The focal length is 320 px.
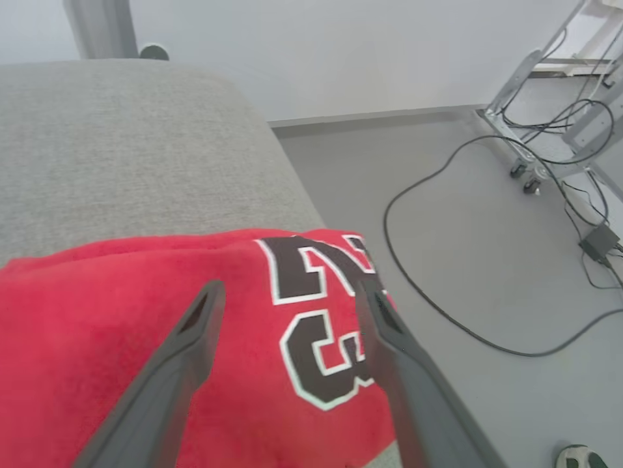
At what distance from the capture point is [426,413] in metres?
0.07

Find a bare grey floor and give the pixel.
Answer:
(485, 260)

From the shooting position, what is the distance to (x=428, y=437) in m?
0.06

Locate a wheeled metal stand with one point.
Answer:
[603, 126]

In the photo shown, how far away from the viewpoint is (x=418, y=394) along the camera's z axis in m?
0.07

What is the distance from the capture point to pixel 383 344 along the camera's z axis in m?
0.08

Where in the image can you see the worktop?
[62, 150]
